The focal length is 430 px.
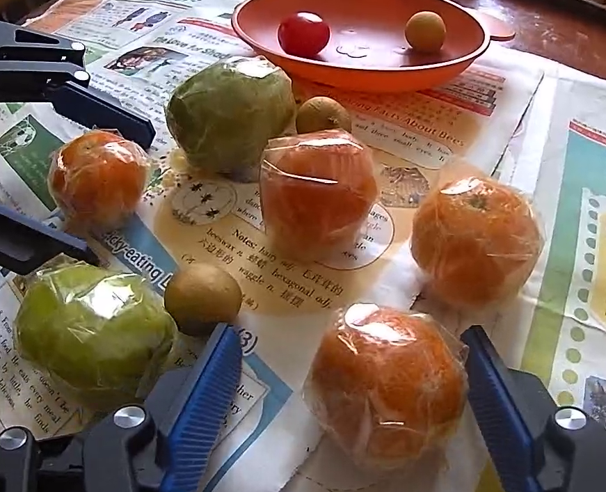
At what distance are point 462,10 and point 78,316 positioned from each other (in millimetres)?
261

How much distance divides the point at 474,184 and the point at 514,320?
0.157ft

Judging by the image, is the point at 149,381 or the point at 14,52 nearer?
the point at 149,381

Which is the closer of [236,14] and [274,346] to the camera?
[274,346]

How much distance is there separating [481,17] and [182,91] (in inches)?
7.48

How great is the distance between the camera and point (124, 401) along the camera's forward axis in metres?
0.10

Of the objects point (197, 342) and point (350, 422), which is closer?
point (350, 422)

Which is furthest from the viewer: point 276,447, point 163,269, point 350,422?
point 163,269

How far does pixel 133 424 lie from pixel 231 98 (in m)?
0.12

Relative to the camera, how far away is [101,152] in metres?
0.15

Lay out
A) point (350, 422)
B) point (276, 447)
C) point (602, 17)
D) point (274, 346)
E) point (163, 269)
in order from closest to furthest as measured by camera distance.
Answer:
1. point (350, 422)
2. point (276, 447)
3. point (274, 346)
4. point (163, 269)
5. point (602, 17)

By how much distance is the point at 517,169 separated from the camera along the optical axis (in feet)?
0.55

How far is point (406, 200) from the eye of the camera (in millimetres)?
162

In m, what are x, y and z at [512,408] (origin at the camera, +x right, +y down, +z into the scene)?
(0.043, 0.035, 0.077)

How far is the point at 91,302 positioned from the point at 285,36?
18.8cm

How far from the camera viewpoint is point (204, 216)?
6.51 inches

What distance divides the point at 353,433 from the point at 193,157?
120 millimetres

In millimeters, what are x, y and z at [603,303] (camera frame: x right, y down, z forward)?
(106, 22, 124)

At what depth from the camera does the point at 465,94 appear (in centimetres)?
20.6

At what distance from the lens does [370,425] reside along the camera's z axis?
0.09 metres

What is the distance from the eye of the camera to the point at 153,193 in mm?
177

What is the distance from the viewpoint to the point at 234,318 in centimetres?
12.8

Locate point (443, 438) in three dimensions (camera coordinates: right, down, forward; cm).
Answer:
(3.1, 4.5, 8.7)
